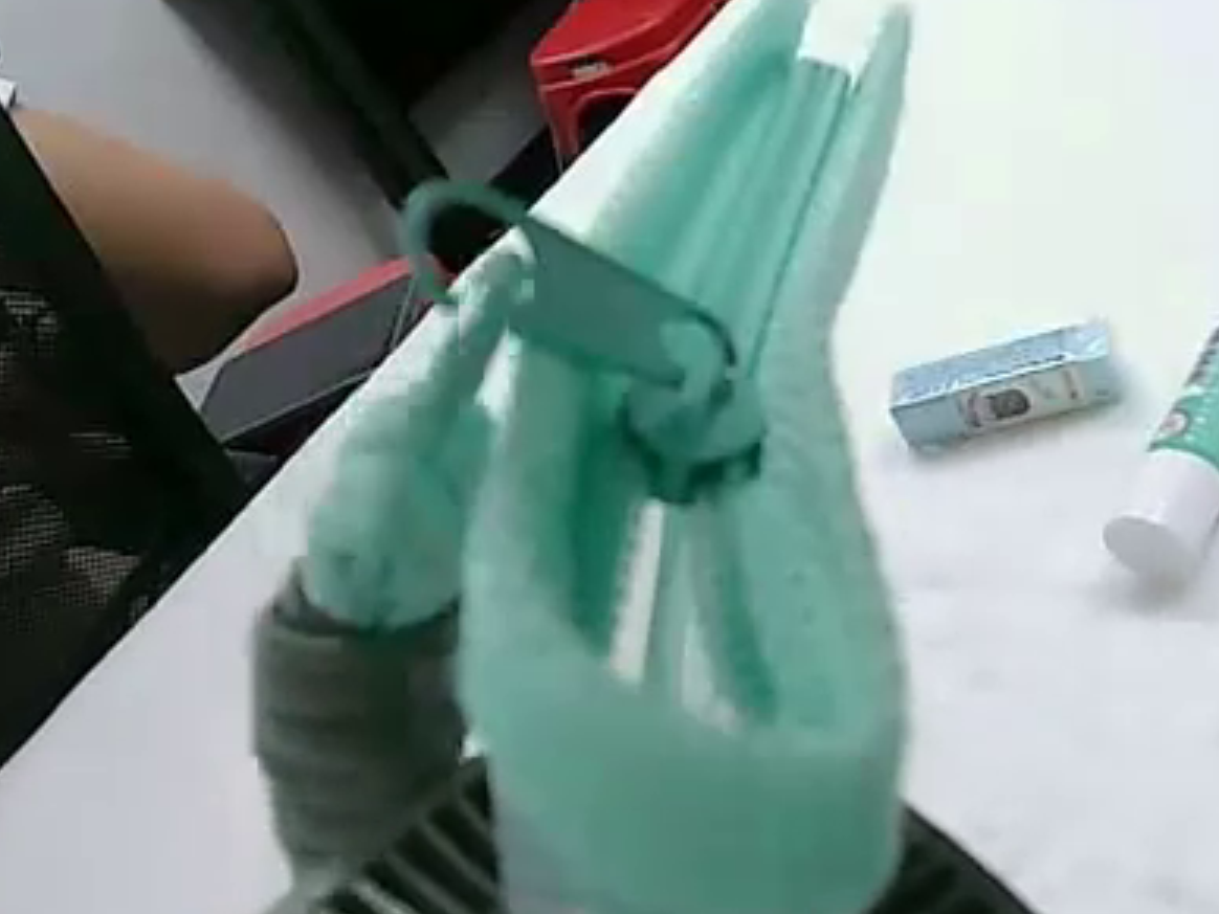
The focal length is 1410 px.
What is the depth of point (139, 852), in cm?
38.6
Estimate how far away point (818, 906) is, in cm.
9.5
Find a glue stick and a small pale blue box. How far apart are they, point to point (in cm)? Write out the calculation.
Glue stick: at (1211, 438), depth: about 29.9 cm
Small pale blue box: at (1003, 384), depth: about 34.4 cm
Difference in the image plane: about 3.7 cm
Depth difference = 34.4 - 29.9 = 4.5 cm
Total distance = sqrt(difference in the image plane^2 + depth difference^2) = sqrt(3.7^2 + 4.5^2) = 5.8 cm
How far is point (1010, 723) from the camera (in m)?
0.28
